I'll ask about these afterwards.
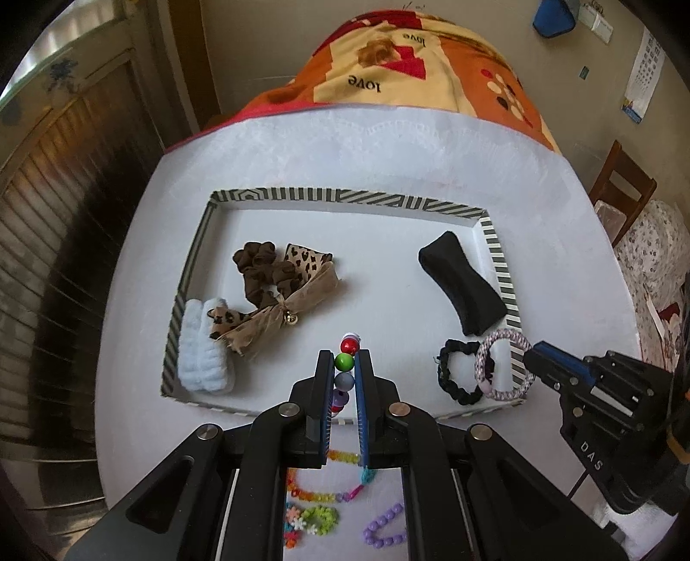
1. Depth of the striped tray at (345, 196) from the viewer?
28.0cm
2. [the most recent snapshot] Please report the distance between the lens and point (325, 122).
30.8cm
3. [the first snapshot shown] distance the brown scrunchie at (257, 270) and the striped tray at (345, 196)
12.4cm
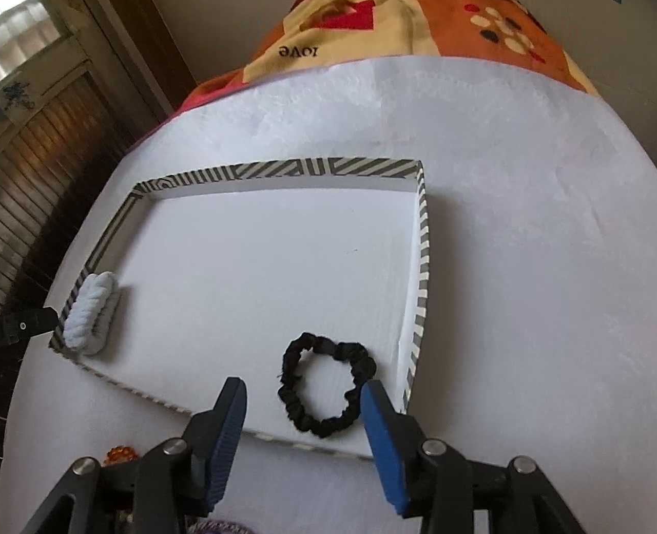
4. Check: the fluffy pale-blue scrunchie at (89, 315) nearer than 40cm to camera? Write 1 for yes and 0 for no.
1
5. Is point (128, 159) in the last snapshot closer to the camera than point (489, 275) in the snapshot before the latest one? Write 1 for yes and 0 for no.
0
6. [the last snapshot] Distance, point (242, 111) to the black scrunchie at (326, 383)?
33.4cm
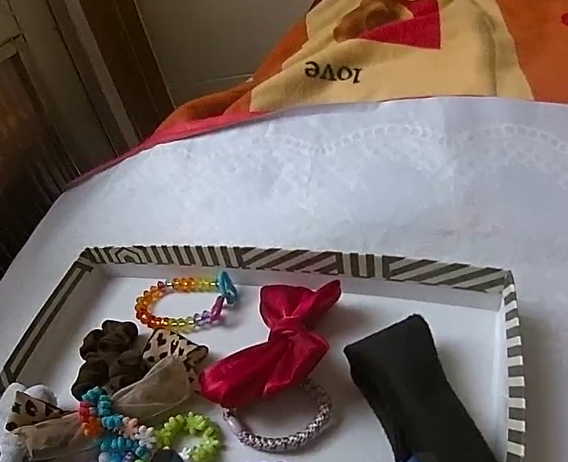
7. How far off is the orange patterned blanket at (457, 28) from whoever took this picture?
40.4cm
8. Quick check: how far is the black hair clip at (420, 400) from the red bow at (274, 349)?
8.5cm
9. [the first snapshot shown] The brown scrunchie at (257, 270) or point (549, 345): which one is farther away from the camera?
the brown scrunchie at (257, 270)
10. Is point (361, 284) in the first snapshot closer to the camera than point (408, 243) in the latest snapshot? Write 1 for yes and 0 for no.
1
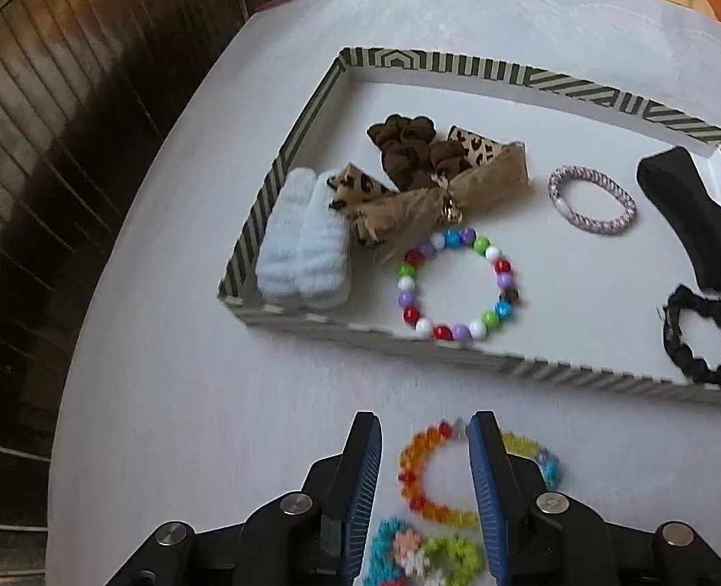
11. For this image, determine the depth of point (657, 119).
25.1cm
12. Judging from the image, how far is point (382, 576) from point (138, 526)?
14.5cm
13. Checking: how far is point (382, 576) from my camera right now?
15.9cm
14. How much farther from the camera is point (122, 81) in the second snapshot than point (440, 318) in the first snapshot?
23.8cm
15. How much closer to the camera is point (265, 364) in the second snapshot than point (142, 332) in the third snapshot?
10.2cm
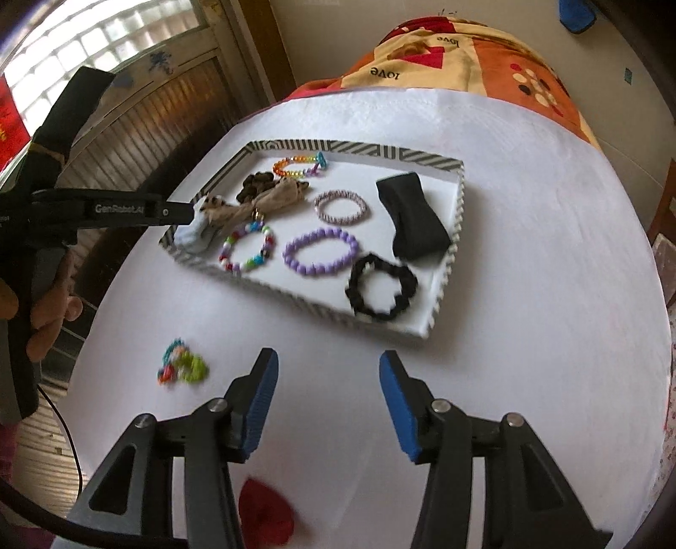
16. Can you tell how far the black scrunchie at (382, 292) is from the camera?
23.0cm
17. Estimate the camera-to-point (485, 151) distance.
29.5cm
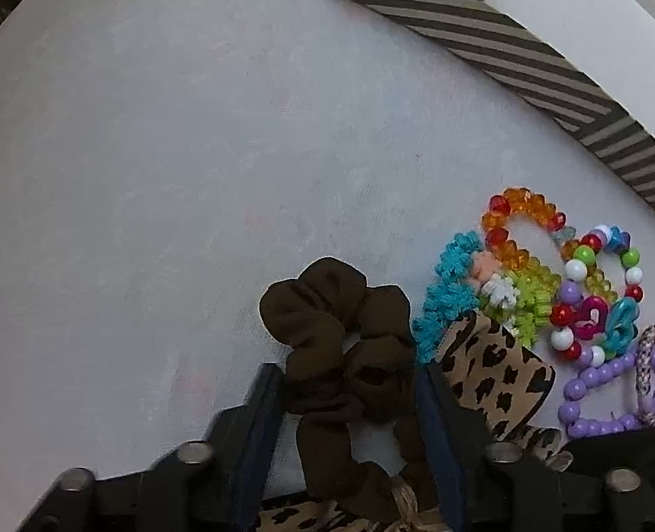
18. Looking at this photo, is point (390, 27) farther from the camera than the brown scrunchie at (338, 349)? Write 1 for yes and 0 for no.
1
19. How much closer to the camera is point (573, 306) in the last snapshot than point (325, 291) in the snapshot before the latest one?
10.4cm
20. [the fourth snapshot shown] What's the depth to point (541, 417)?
19.3cm
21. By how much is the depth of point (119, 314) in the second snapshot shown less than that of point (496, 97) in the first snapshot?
8.1cm
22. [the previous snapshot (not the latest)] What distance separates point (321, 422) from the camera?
17.9cm
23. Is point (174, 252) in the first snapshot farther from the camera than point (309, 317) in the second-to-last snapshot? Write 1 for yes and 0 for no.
1
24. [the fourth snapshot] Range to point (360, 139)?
28.9cm
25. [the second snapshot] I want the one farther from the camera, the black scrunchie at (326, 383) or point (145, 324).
point (145, 324)
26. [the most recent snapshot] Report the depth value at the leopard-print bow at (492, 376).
11.7cm
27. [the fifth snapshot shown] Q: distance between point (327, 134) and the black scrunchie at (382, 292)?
27.9cm
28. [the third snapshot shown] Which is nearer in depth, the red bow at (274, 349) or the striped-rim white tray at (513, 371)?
the striped-rim white tray
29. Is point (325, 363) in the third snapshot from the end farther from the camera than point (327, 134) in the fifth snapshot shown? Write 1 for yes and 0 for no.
0
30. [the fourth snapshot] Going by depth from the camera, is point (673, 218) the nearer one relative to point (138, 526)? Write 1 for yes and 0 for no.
0
